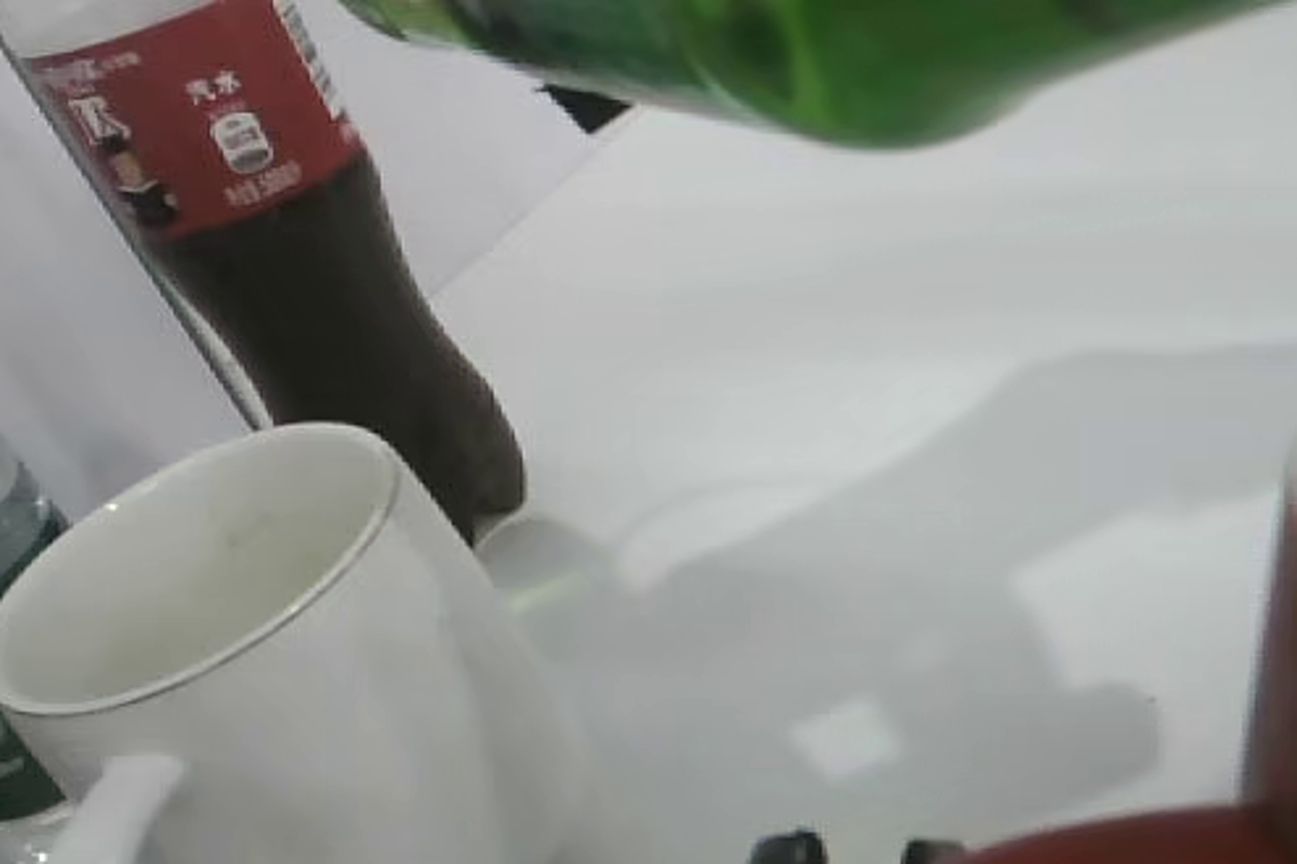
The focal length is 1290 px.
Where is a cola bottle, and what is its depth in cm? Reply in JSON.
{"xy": [266, 237], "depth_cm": 32.5}
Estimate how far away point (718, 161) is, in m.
0.582
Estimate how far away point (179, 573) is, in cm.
28.2
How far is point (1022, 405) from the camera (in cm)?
37.1
